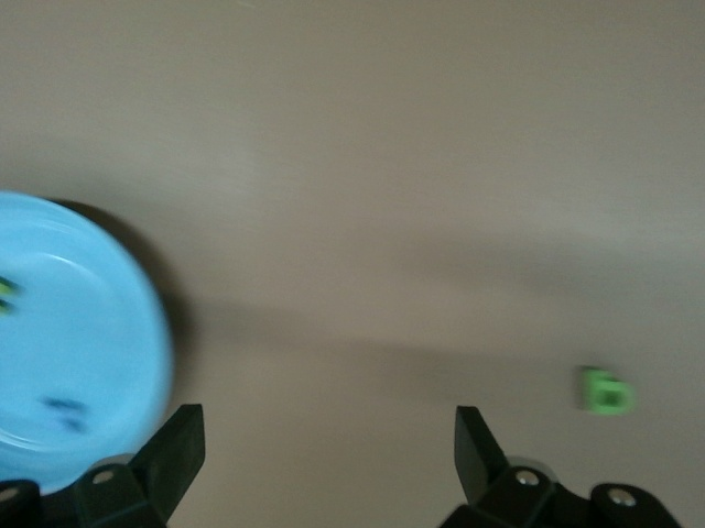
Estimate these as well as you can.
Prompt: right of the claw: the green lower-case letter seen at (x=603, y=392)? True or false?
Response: true

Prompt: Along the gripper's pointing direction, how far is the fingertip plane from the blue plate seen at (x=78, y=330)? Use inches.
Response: Roughly 5.0 inches.

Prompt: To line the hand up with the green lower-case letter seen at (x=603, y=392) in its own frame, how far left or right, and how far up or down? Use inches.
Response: It's 7.0 inches right and 1.3 inches down.

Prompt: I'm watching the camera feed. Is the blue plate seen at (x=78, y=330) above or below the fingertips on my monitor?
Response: In the image, the blue plate seen at (x=78, y=330) is above the fingertips.

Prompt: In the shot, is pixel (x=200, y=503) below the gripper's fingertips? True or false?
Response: True.

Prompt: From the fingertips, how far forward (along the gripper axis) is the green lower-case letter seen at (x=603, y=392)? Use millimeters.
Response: Approx. 120 millimeters.

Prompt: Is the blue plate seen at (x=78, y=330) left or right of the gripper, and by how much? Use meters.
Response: Just about 0.180 meters left.

